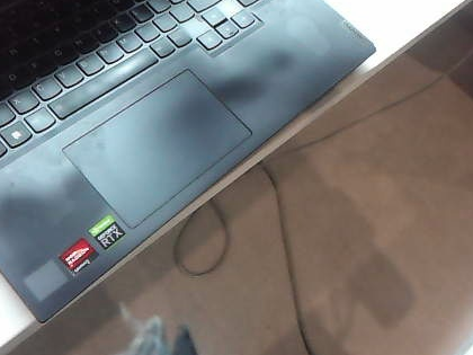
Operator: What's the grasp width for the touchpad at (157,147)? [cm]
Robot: around 7.4 cm
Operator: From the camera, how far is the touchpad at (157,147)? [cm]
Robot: around 37.0 cm
